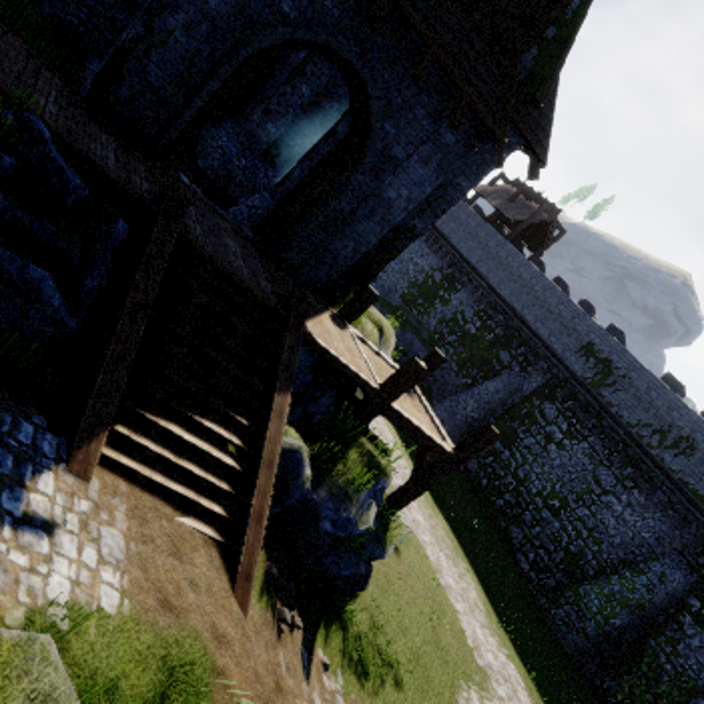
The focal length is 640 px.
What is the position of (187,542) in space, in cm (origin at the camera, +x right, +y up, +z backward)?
(-224, -260, -834)

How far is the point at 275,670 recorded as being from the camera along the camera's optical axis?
9200 millimetres

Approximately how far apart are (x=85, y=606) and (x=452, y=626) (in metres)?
15.3

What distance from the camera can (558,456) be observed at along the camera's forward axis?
115ft

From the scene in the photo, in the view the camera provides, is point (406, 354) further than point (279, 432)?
Yes

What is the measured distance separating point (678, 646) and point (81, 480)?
27668mm

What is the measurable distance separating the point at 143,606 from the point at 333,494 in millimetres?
4995

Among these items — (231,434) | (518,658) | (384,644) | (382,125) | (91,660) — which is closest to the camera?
(91,660)

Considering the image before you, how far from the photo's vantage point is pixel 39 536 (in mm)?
6146

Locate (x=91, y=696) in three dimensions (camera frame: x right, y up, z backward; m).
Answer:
(-2.33, -3.10, -5.27)

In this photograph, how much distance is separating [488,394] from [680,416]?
9.63 metres

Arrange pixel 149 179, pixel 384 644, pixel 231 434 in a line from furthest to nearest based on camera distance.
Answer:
pixel 384 644
pixel 149 179
pixel 231 434

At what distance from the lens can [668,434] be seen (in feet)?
105

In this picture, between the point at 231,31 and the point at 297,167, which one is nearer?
the point at 231,31

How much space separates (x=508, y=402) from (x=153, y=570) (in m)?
33.2

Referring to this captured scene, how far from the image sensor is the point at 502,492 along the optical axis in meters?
35.8

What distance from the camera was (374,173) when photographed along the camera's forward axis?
13571 millimetres

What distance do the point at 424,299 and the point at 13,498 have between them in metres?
42.9

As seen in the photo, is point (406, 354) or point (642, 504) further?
point (406, 354)

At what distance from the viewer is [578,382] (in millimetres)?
36258

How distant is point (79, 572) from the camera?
6307 millimetres

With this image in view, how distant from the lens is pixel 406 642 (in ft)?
52.7

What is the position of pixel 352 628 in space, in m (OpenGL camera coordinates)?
(-0.05, -6.21, -14.21)
